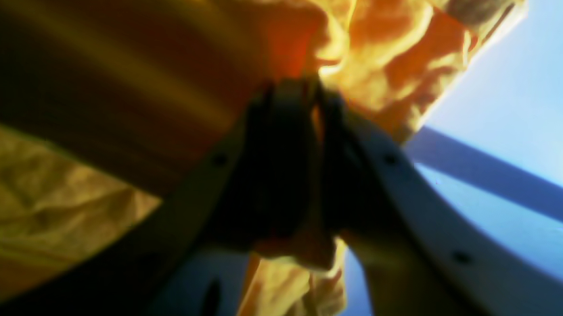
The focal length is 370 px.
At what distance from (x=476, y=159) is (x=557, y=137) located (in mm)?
47

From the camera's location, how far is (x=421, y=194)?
0.070 meters

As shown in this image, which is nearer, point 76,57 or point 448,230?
point 448,230

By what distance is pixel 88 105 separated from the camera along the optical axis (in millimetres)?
143

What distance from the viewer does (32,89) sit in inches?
5.55

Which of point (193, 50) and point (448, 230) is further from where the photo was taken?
point (193, 50)

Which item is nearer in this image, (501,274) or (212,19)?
(501,274)

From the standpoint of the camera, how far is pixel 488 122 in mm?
182

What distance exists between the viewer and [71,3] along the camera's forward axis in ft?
0.440

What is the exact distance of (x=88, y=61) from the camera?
139 mm

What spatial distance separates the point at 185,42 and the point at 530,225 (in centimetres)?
20.9

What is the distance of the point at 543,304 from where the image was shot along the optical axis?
48 mm

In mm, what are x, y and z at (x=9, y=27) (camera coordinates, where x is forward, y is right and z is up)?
(134, -97, 47)

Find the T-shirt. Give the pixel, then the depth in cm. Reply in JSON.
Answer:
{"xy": [75, 70], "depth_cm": 13.9}

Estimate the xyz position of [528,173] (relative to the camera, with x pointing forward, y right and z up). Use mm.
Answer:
(195, 135, -8)

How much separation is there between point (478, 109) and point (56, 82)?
186 mm

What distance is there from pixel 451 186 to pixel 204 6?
0.498 ft

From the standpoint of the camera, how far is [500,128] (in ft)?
0.604
